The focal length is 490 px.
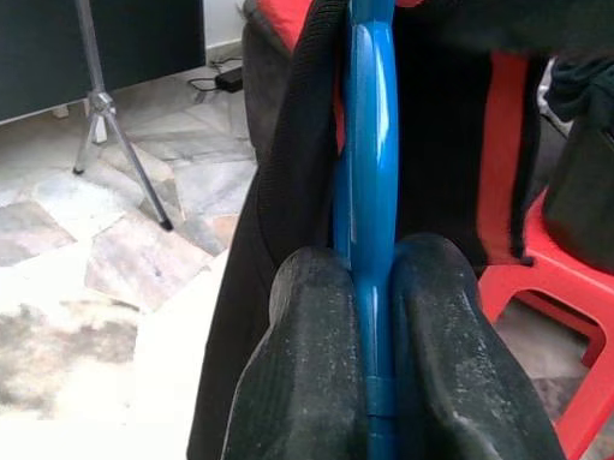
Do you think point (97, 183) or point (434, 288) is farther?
point (97, 183)

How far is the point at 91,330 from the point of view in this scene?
105.9 centimetres

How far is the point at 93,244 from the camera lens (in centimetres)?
124.9

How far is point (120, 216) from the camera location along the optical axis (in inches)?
52.66

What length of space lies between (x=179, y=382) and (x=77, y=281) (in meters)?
0.372

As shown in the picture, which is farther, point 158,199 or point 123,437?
point 158,199

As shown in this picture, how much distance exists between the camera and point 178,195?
1.434 m

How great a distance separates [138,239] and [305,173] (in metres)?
1.227

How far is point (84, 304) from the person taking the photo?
110.8cm

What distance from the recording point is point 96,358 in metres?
1.012

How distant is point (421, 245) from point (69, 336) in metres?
1.114

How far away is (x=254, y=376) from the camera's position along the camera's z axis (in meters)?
0.063

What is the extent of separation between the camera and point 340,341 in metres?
0.064

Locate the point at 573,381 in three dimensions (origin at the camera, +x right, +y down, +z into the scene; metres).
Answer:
(0.642, 0.365, 1.127)

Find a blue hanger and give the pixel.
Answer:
(374, 130)

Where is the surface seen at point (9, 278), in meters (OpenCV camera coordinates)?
(-0.681, 0.111, 1.139)

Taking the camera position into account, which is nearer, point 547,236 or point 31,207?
point 547,236

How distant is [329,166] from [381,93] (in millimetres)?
40
